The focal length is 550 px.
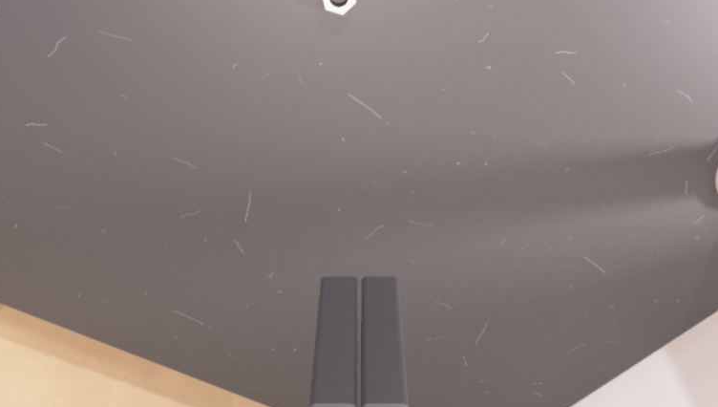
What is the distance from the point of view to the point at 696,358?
56.9 centimetres

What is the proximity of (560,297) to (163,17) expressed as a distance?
415 millimetres

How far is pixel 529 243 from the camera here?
483 millimetres

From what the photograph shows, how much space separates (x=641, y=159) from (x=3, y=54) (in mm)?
467

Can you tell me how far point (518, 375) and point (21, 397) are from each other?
0.511 meters

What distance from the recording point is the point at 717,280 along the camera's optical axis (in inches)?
20.51

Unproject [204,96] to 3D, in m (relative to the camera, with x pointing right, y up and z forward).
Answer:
(-0.108, 0.075, 0.389)

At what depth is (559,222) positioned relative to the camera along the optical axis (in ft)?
1.543

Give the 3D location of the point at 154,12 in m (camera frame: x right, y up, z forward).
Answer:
(-0.131, 0.121, 0.354)

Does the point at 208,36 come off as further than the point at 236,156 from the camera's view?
No

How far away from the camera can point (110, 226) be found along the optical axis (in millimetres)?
451

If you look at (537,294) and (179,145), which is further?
(537,294)

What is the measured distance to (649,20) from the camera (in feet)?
1.215

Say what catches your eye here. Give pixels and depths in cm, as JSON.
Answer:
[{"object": "nut", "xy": [334, 5], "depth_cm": 34.8}]

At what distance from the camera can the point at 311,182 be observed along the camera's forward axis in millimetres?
435

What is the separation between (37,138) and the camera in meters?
0.402

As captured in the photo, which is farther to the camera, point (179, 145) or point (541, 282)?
point (541, 282)

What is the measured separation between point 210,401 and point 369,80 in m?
0.496
